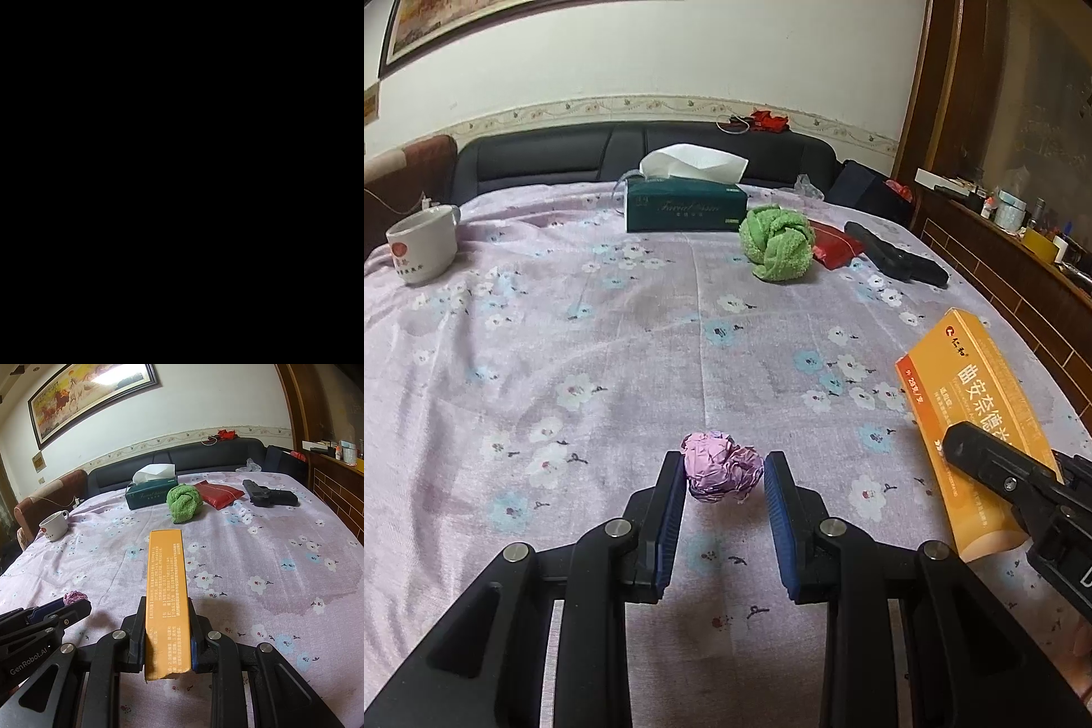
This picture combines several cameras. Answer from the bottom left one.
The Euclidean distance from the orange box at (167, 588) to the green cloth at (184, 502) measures 0.240 m.
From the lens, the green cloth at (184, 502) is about 0.313 m away.
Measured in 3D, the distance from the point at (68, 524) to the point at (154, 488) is 0.307 m.
